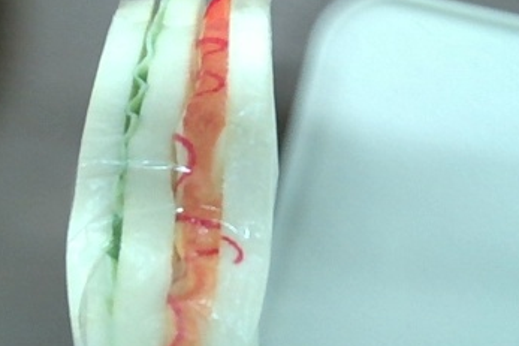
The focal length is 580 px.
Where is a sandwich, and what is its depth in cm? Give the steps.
Pixel: (172, 250)
Edges: (66, 247), (268, 265)
Size in the image = sqrt((268 - 66)**2 + (265 - 247)**2) = 203 px
Actual size ~ 4.6 cm
Distance = focal length * actual size / size in the image = 580 * 4.6 / 203 = 13.1 cm
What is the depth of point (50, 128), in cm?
32.9
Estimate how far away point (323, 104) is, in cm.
31.1
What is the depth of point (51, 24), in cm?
31.2
